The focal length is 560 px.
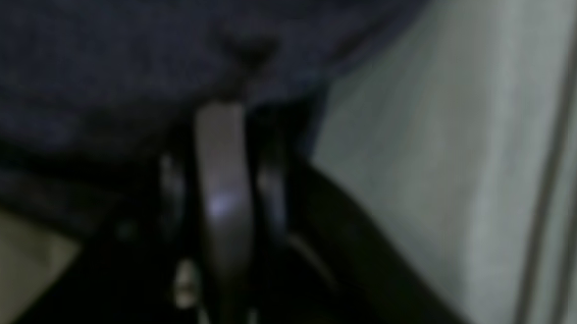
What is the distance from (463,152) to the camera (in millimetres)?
133

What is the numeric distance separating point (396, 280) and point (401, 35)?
0.07 metres

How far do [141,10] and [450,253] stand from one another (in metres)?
0.09

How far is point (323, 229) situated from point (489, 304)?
7.1cm

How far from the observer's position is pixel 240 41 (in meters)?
0.13

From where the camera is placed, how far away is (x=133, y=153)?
0.13 meters

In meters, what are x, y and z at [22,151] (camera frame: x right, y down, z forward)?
(-0.064, -0.003, 0.129)

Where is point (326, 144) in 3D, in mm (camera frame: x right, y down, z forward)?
(8, -4, 131)

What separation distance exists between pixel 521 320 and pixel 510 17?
70 mm

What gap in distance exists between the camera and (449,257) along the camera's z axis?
5.30 inches

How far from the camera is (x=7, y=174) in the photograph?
130mm

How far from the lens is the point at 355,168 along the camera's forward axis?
0.440 ft

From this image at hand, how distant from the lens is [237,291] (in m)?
0.10

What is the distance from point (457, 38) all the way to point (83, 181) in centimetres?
9.3

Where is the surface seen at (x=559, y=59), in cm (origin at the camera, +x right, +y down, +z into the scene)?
(6.0, -2.3, 13.2)

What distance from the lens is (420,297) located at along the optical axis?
0.07 m

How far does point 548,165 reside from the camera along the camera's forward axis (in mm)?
133

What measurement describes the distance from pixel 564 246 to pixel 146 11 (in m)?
0.11
